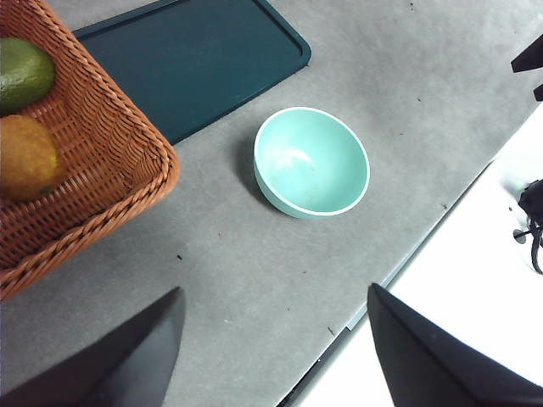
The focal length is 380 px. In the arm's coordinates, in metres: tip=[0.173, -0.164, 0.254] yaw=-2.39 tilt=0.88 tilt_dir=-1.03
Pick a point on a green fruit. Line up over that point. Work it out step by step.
Green fruit: pixel (24, 72)
Spot straight below the gripper: (212, 370)
Offset right in the image ≈ -0.180 m
Offset up in the image ≈ 0.217 m
Image right, in the arm's axes = (cos(yaw), sin(yaw)) = (cos(-2.39), sin(-2.39)) = (-0.731, -0.683)
Image up, in the arm's axes = (-sin(yaw), cos(yaw)) = (0.683, -0.731)
Move = offset right * image right + offset up * image up = -0.180 * (-0.731, -0.683) + 0.217 * (0.683, -0.731) = (0.280, -0.036) m
Target = tip + move = (0.173, -0.164) + (0.280, -0.036) = (0.453, -0.200) m
Length of the move = sqrt(0.280^2 + (-0.036)^2) = 0.282 m
Lined up before moving (within 0.02 m)? 0.282 >= 0.02, so no
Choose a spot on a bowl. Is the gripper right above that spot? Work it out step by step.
Bowl: pixel (311, 161)
Spot straight below the gripper: (212, 370)
Offset right in the image ≈ 0.093 m
Offset up in the image ≈ 0.218 m
Image right, in the arm's axes = (cos(yaw), sin(yaw)) = (cos(-2.39), sin(-2.39)) = (-0.731, -0.683)
Image up, in the arm's axes = (-sin(yaw), cos(yaw)) = (0.683, -0.731)
Move = offset right * image right + offset up * image up = 0.093 * (-0.731, -0.683) + 0.218 * (0.683, -0.731) = (0.081, -0.223) m
Target = tip + move = (0.173, -0.164) + (0.081, -0.223) = (0.254, -0.387) m
Length of the move = sqrt(0.081^2 + (-0.223)^2) = 0.237 m
Lined up (within 0.02 m)? 0.237 >= 0.02, so no
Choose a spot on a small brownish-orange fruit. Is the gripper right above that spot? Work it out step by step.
Small brownish-orange fruit: pixel (27, 157)
Spot straight below the gripper: (212, 370)
Offset right in the image ≈ -0.157 m
Offset up in the image ≈ 0.140 m
Image right, in the arm's axes = (cos(yaw), sin(yaw)) = (cos(-2.39), sin(-2.39)) = (-0.731, -0.683)
Image up, in the arm's axes = (-sin(yaw), cos(yaw)) = (0.683, -0.731)
Move = offset right * image right + offset up * image up = -0.157 * (-0.731, -0.683) + 0.140 * (0.683, -0.731) = (0.210, 0.005) m
Target = tip + move = (0.173, -0.164) + (0.210, 0.005) = (0.383, -0.159) m
Length of the move = sqrt(0.210^2 + 0.005^2) = 0.210 m
Lined up (within 0.02 m)? 0.210 >= 0.02, so no
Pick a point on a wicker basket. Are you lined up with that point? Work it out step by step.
Wicker basket: pixel (102, 161)
Spot straight below the gripper: (212, 370)
Offset right in the image ≈ -0.118 m
Offset up in the image ≈ 0.174 m
Image right, in the arm's axes = (cos(yaw), sin(yaw)) = (cos(-2.39), sin(-2.39)) = (-0.731, -0.683)
Image up, in the arm's axes = (-sin(yaw), cos(yaw)) = (0.683, -0.731)
Move = offset right * image right + offset up * image up = -0.118 * (-0.731, -0.683) + 0.174 * (0.683, -0.731) = (0.205, -0.047) m
Target = tip + move = (0.173, -0.164) + (0.205, -0.047) = (0.378, -0.211) m
Length of the move = sqrt(0.205^2 + (-0.047)^2) = 0.210 m
Lined up (within 0.02 m)? 0.210 >= 0.02, so no
